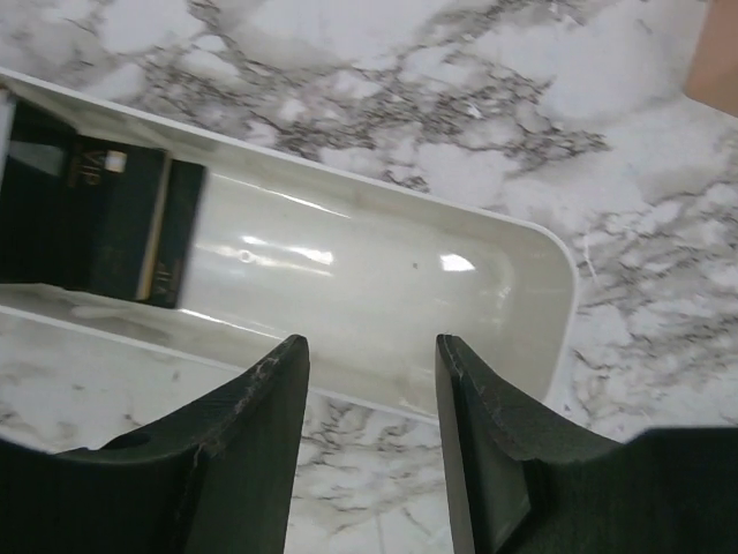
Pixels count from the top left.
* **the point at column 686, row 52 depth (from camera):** 12.3 in
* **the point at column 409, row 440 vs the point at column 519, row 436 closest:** the point at column 519, row 436
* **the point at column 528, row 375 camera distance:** 11.5 in
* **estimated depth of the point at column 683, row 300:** 12.3 in
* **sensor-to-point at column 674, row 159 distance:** 12.3 in
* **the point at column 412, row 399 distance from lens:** 12.0 in
